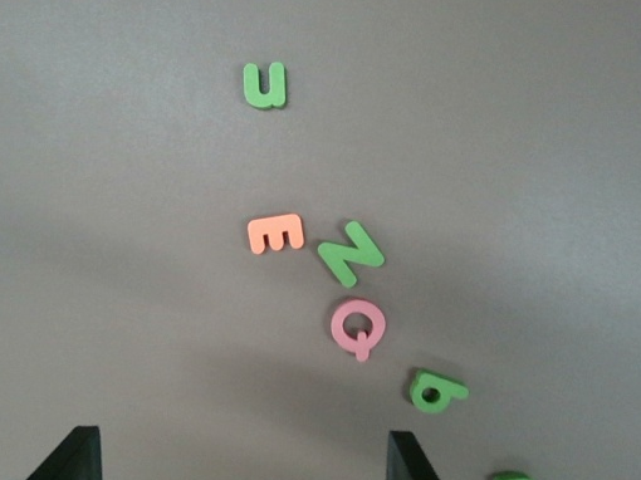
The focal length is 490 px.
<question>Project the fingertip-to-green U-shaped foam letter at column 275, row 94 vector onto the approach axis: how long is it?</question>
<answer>0.124 metres</answer>
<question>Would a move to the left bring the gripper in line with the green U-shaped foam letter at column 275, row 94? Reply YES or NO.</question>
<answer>NO</answer>
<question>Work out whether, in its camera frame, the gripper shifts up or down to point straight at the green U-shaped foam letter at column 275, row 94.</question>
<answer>up</answer>
